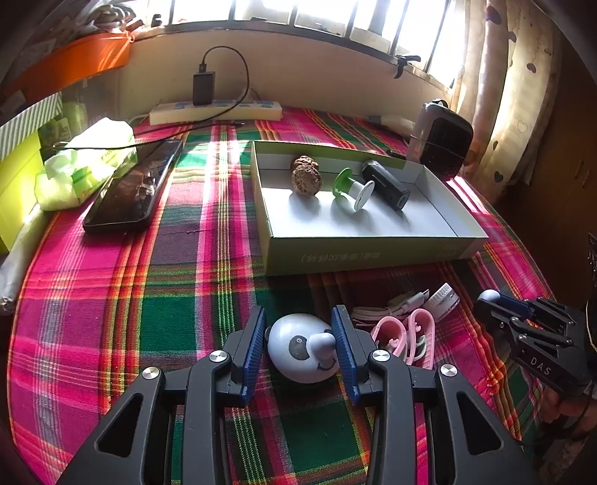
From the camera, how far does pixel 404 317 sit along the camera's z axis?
0.473 feet

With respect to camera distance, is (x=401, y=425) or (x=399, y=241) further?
(x=399, y=241)

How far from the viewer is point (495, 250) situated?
25.2 centimetres

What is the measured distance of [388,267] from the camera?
0.181 meters

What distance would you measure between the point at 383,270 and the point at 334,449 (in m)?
0.137

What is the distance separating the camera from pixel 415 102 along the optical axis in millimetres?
513

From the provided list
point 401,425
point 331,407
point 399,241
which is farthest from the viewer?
point 399,241

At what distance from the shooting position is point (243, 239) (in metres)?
0.171

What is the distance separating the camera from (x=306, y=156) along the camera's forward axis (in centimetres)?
22.8

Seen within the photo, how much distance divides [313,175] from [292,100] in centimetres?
40.6

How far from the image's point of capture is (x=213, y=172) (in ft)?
0.735

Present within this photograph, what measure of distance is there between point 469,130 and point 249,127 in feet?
1.252

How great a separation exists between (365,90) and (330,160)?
41.8cm

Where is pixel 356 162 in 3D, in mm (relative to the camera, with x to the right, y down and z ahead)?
(71, -112, 260)

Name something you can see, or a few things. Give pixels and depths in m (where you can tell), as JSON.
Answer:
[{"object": "open green-and-white box", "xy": [355, 257], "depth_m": 0.156}, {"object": "tissue pack", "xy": [86, 160]}, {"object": "power strip", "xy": [216, 110], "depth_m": 0.338}, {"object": "white cable", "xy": [408, 304]}, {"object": "green-and-white spool", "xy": [353, 188], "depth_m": 0.209}, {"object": "phone", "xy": [131, 190], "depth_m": 0.184}]

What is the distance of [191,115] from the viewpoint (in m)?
0.330

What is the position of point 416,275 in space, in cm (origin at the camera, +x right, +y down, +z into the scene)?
(10.5, 1.9, 18.3)

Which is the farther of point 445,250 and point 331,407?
point 445,250
